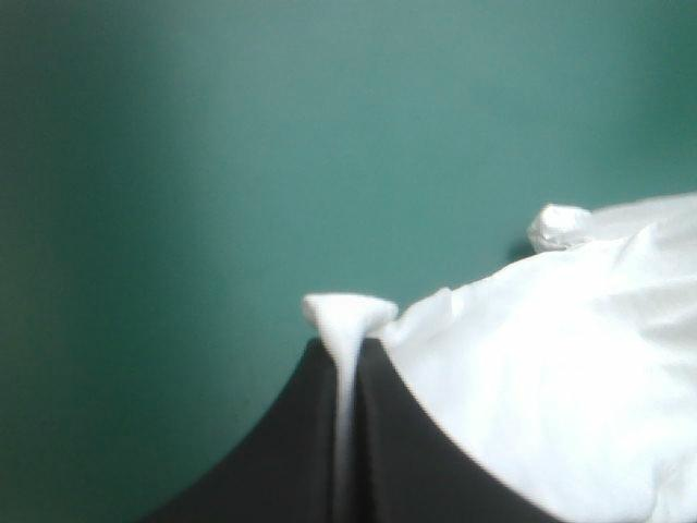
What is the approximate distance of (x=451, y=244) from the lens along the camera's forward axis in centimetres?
48.4

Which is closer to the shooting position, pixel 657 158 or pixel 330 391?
pixel 330 391

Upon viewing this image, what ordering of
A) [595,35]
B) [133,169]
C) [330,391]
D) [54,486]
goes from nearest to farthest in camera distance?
[330,391], [54,486], [133,169], [595,35]

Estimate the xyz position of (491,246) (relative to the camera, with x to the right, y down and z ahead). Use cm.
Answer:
(13.4, 1.1, 48.9)

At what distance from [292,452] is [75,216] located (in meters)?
0.430

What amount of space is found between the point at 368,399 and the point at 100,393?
35.9 centimetres

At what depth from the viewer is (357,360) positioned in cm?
10.5

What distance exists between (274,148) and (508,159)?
23.0 centimetres

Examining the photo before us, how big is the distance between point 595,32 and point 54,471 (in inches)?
27.13

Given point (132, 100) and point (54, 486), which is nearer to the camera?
point (54, 486)

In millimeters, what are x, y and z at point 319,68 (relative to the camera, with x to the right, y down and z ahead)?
(-25, -171, 554)

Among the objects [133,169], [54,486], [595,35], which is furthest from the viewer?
[595,35]

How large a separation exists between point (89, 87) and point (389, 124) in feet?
0.925

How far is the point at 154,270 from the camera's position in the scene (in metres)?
0.434

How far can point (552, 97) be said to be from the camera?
1.918ft

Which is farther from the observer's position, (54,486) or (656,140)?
(656,140)

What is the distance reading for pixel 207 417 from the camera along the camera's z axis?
1.283 ft

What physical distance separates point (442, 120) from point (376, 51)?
10.7cm

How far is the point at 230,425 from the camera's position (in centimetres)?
39.1

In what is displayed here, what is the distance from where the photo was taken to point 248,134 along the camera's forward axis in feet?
1.654

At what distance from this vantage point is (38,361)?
393mm

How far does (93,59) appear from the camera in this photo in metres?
0.514

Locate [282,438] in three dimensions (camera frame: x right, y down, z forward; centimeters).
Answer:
(-0.9, 2.9, 7.7)
